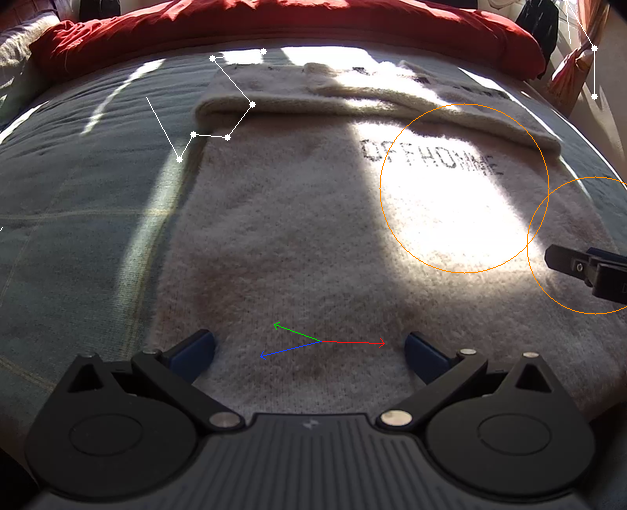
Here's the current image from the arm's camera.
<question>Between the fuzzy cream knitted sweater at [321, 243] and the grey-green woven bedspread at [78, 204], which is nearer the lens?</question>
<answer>fuzzy cream knitted sweater</answer>
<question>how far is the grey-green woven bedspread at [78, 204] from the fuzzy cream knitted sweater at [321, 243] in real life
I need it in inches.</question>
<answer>9.0</answer>
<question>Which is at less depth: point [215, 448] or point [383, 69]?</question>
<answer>point [215, 448]</answer>
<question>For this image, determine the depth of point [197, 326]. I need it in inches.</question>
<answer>5.6</answer>
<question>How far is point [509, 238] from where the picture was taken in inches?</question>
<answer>7.6</answer>
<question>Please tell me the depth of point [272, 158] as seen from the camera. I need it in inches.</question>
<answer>8.9</answer>
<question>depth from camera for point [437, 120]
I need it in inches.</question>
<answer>11.1</answer>
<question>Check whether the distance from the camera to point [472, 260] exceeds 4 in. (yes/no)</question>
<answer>yes</answer>
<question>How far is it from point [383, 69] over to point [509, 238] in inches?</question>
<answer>11.9</answer>
